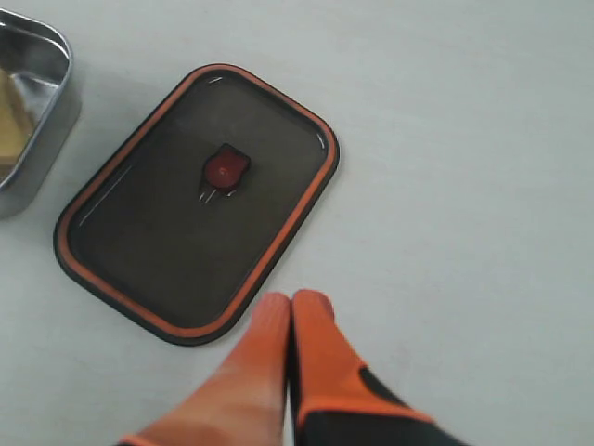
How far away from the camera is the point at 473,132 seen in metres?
0.437

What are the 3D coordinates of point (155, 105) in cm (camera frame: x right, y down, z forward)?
(-12.1, -8.4, 39.3)

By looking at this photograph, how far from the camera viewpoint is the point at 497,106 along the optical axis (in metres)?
0.453

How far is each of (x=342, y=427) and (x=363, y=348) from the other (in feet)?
0.984

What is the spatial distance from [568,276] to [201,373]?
0.317 m

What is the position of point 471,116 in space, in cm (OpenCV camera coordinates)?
(16.8, -8.4, 44.4)

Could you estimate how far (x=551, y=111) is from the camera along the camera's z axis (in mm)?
461

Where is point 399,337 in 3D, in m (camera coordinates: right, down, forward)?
(0.080, 0.103, 0.355)

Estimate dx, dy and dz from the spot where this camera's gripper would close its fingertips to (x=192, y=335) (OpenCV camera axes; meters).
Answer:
(-0.072, 0.061, 0.202)

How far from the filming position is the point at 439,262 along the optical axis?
0.383 meters

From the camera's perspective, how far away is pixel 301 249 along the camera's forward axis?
0.368m

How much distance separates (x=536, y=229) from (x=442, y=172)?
0.318 feet

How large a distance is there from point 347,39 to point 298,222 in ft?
0.669

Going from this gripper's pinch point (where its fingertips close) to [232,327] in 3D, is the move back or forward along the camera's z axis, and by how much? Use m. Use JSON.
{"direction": "forward", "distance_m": 0.214}

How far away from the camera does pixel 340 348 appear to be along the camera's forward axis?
88mm

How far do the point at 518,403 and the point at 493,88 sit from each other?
289 mm

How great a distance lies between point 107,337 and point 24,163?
0.131 metres

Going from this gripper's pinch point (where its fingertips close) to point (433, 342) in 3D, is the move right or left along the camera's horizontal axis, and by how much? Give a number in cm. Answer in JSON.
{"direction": "right", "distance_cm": 10.7}

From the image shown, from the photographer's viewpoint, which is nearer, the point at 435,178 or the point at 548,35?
the point at 435,178

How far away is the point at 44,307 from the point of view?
32.6cm

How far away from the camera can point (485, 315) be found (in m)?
0.375

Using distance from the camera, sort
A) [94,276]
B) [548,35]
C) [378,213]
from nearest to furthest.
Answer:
[94,276] → [378,213] → [548,35]

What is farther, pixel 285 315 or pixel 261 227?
pixel 261 227

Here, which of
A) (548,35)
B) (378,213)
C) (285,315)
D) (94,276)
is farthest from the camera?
(548,35)

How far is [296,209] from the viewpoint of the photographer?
1.207 ft

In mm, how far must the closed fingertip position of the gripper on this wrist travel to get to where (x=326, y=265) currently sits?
248
